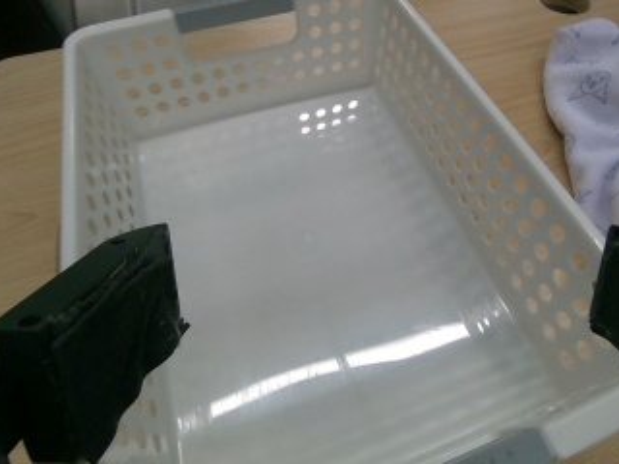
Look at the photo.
Estimate the distance between the camera and the surface at [74, 147]. 21.1 cm
Is the surface at [120, 348] or the surface at [478, 319] the nearer one? The surface at [120, 348]
How far does the camera sit from the surface at [612, 31]? 30.3 cm
